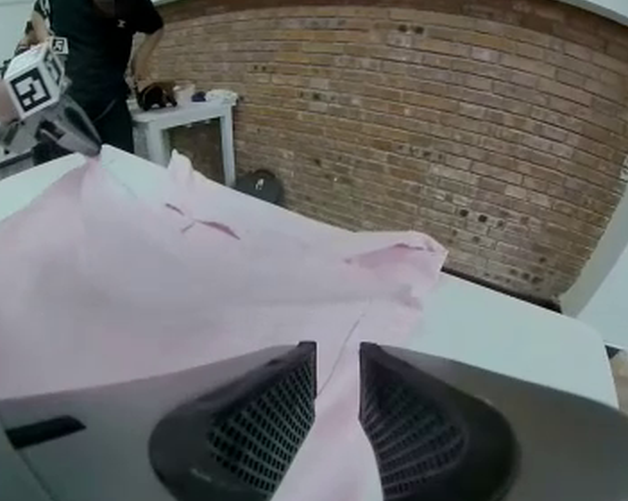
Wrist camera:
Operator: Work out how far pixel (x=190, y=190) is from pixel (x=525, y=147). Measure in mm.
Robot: About 1227 millimetres.
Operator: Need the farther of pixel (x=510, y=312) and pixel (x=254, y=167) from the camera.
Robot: Pixel (x=254, y=167) is deeper.
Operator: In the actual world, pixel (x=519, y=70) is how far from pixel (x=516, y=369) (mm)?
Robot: About 1145 millimetres.
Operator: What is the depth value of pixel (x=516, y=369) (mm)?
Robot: About 221 millimetres.
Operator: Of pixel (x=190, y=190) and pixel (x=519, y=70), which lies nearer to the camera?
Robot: Pixel (x=190, y=190), by the look of it.
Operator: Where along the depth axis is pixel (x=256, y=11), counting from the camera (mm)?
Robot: Looks like 1103 millimetres.
